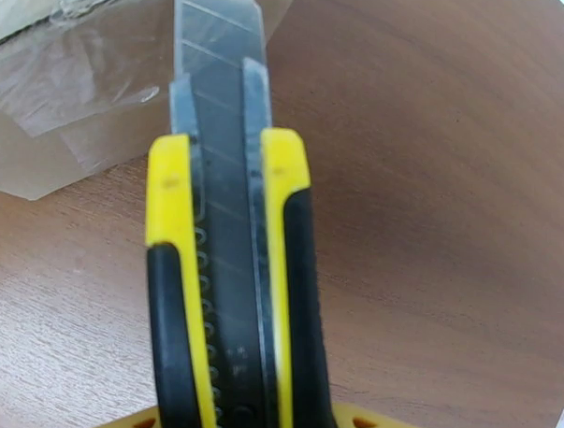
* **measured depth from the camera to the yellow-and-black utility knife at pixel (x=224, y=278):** 6.8 centimeters
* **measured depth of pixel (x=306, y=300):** 6.5 centimeters
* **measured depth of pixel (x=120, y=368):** 21.4 centimeters
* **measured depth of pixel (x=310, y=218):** 6.8 centimeters
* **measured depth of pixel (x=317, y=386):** 6.5 centimeters
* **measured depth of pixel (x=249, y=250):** 6.9 centimeters
